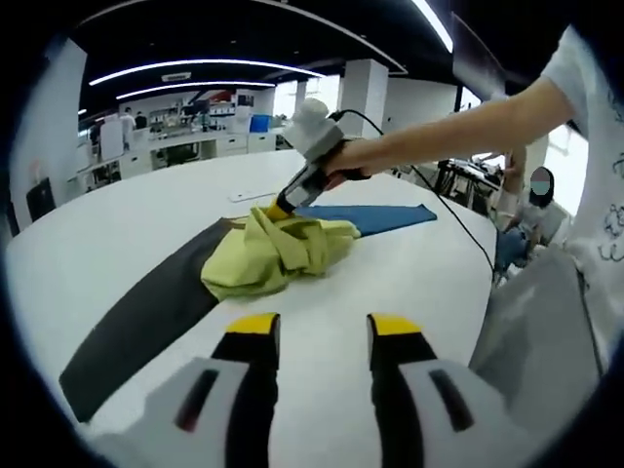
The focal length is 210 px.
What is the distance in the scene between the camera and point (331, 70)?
15.563 ft

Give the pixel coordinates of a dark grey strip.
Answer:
(147,317)

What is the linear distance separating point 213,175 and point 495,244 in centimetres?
100.8

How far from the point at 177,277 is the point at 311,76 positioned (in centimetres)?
708.4

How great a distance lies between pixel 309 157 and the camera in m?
0.264

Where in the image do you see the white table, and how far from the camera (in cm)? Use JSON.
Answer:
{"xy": [409, 284], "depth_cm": 30.6}

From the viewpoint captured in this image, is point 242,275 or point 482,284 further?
point 482,284

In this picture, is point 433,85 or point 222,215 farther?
point 433,85

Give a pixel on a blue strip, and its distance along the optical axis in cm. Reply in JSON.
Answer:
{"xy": [385, 216], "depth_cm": 50.7}

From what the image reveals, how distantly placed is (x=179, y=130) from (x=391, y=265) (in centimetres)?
427.1

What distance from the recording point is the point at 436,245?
420mm

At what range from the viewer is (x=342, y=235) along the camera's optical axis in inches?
14.18

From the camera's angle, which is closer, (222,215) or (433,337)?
(433,337)

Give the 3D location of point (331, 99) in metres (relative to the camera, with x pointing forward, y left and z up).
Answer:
(5.192, -0.286, 3.788)

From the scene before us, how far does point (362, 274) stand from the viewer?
31.8 centimetres

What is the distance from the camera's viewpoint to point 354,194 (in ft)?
2.073

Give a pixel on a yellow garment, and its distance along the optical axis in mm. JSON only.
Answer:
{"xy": [279, 255], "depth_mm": 282}

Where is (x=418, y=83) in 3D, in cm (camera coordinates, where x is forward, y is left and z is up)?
(383.0, -248.1, 370.9)

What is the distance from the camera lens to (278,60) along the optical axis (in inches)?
163.08

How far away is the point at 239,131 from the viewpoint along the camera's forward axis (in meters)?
2.235

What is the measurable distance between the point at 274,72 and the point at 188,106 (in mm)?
2962
